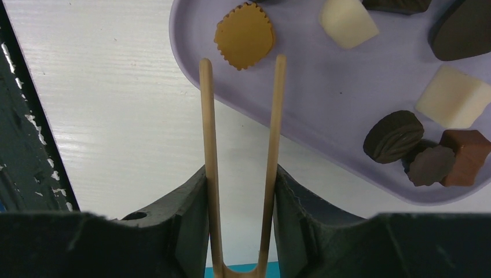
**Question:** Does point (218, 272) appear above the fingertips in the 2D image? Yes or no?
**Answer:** No.

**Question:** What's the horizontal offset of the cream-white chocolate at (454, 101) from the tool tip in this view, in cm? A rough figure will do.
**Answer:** 11 to the right

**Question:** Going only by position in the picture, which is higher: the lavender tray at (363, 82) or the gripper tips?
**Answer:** The lavender tray at (363, 82).

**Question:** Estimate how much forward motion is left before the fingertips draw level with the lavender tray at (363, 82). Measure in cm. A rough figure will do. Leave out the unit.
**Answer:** 4

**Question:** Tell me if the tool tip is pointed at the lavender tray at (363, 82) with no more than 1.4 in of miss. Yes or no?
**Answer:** No.

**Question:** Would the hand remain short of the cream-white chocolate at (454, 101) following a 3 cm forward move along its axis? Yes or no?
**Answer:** No.

